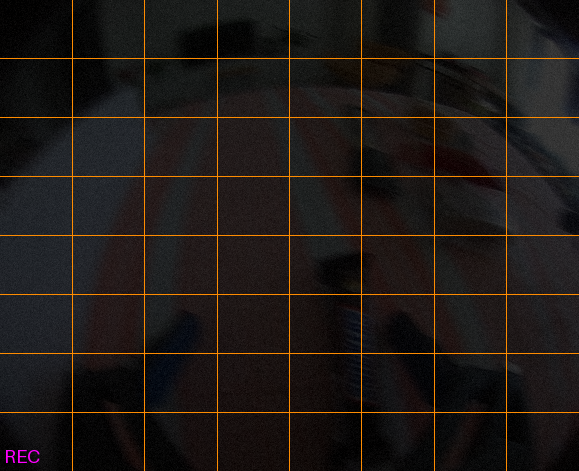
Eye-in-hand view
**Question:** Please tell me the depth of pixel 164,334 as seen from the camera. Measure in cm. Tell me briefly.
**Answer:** Its depth is about 8.0 cm.

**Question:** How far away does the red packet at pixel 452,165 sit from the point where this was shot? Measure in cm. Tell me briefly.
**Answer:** Maybe 17.2 cm.

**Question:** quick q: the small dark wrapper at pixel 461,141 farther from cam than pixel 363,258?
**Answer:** yes

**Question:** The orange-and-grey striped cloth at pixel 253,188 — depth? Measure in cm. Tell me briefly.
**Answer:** I'd say 17.5 cm.

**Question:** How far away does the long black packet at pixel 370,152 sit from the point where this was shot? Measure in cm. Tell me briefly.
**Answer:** The camera is 18.5 cm from the long black packet at pixel 370,152.

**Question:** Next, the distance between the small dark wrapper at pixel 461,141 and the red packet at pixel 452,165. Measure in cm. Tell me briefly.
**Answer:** I'd say 4.7 cm.

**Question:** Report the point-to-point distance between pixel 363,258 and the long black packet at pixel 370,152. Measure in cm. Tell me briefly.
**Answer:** ~12.3 cm

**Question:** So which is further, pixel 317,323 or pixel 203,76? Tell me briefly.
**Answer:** Pixel 203,76 is deeper.

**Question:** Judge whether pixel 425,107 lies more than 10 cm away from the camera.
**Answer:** yes

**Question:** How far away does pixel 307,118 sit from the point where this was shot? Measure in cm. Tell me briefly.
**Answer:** About 26.4 cm.

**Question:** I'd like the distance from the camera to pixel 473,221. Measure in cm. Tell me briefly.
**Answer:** It's 12.5 cm away.

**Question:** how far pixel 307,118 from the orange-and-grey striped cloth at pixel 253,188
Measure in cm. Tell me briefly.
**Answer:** About 16.4 cm.

